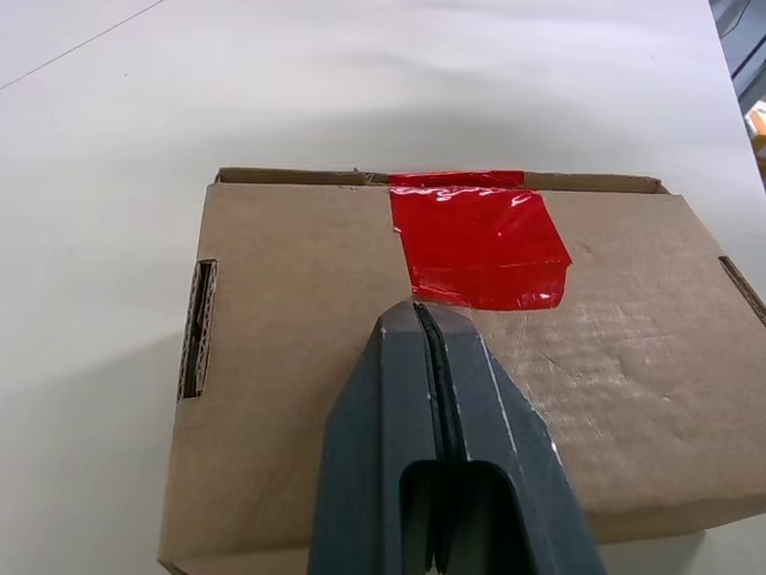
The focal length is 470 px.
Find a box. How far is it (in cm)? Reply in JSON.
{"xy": [642, 371], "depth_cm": 10.0}
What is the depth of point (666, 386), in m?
0.098
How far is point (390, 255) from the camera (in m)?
0.115
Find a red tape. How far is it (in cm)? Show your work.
Pixel: (482, 246)
Edges: (402, 244), (560, 239)
Size in the image = √((560 − 402)² + (244 − 239)²) = 158 px
True size ≈ 4.2 cm
Distance = focal length × true size / size in the image = 470 × 4.2 / 158 = 12.5 cm
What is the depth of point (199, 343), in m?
0.096
